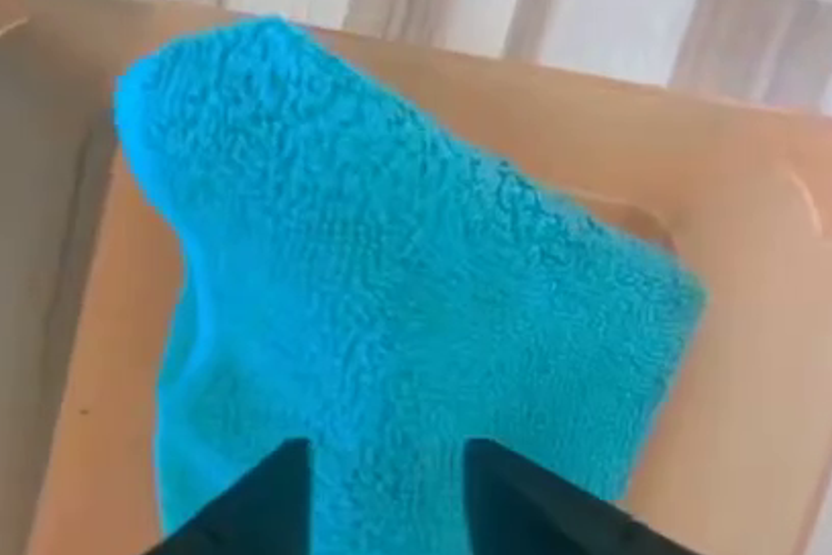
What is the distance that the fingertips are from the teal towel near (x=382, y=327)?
0.9 inches
